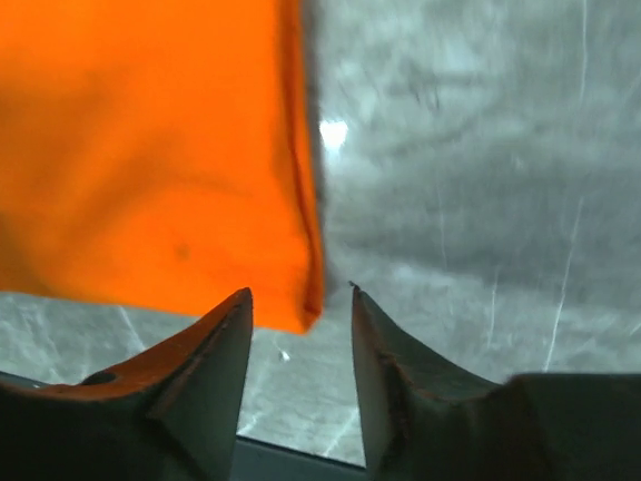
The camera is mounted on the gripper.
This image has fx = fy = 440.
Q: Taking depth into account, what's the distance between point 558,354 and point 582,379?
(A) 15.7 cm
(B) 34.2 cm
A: A
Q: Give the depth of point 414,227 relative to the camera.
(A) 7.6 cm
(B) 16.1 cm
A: B
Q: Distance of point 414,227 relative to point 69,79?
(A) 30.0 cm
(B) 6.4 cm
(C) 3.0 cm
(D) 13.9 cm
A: D
